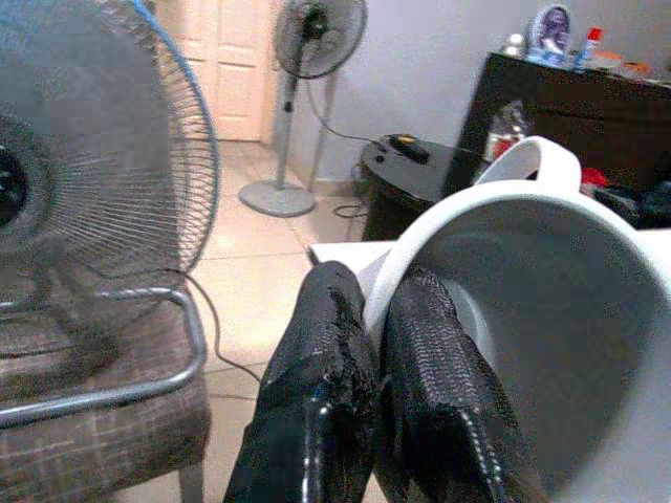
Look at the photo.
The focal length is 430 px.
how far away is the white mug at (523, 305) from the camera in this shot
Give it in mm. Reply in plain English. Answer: From the viewpoint of this photo, the white mug at (523, 305) is 117 millimeters away.
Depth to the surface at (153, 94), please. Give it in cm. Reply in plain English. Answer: The z-distance from the camera to the surface at (153, 94) is 44.4 centimeters.
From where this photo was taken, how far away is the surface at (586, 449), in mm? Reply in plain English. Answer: From the viewpoint of this photo, the surface at (586, 449) is 98 millimeters away.
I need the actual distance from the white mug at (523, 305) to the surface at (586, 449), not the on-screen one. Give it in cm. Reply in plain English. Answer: The estimated distance from the surface at (586, 449) to the white mug at (523, 305) is 3.6 centimeters.
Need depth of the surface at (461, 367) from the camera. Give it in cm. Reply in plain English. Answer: Measured from the camera, the surface at (461, 367) is 6.0 centimeters away.
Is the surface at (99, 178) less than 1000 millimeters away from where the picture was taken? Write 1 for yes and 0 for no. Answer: 1
